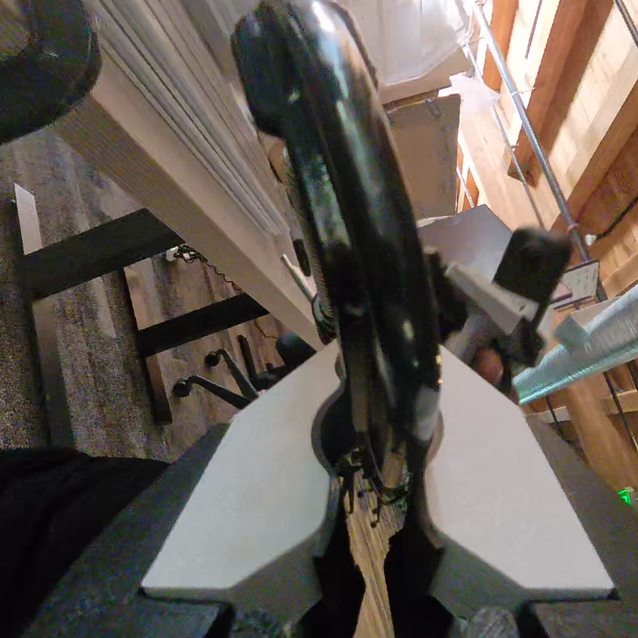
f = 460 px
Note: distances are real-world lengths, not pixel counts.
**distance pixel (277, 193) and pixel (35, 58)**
The distance of pixel (277, 193) from pixel (35, 58) is about 36.0cm.

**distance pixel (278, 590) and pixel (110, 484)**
The distance of pixel (278, 590) from pixel (110, 484) is about 40.4cm.

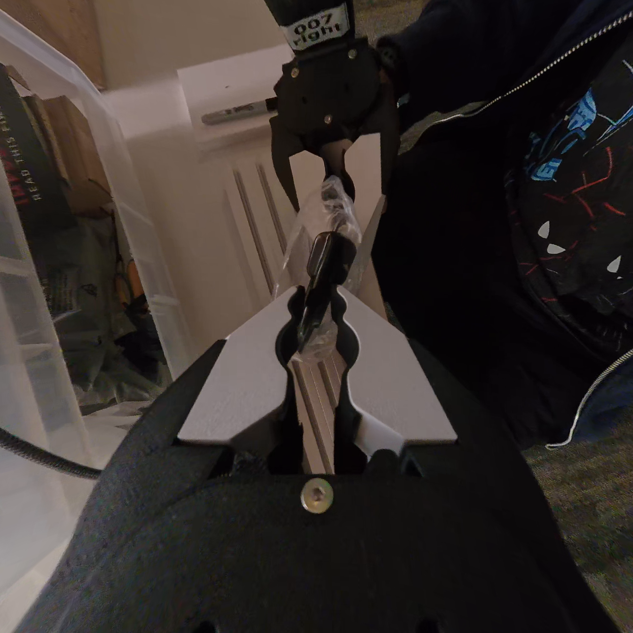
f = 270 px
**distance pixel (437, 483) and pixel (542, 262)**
The distance of pixel (437, 483) from pixel (542, 262) is about 38.6cm.

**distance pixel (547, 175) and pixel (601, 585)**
The distance of pixel (547, 175) from pixel (601, 585) is about 164.9cm.

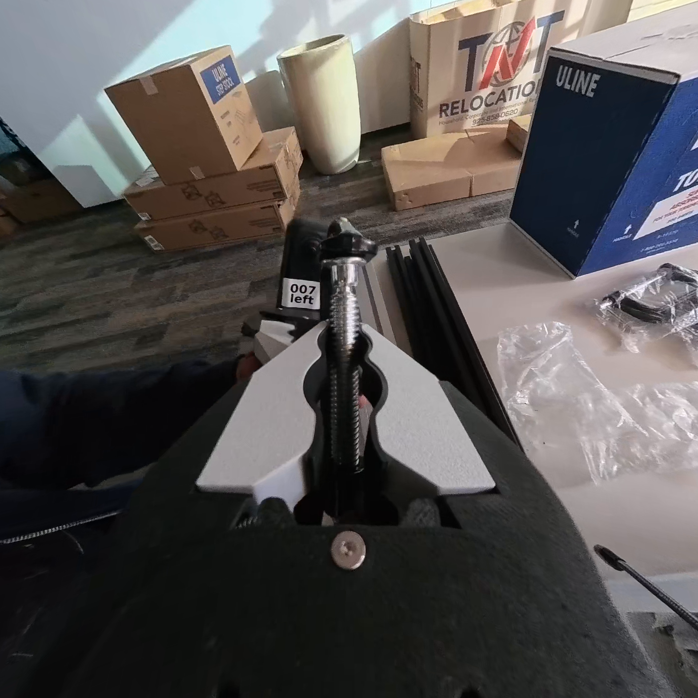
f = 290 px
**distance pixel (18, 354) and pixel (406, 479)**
The distance of pixel (18, 354) from pixel (406, 479) is about 290.1cm.

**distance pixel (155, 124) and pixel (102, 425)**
The distance of pixel (155, 124) from pixel (102, 425) is about 216.5cm.

